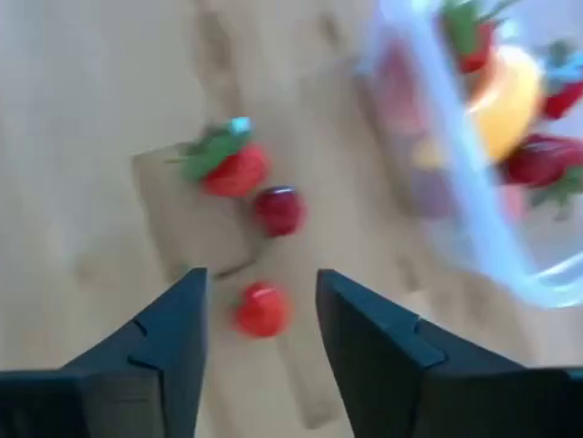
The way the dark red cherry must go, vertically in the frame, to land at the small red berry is down.
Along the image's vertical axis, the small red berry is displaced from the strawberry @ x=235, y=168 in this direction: down.
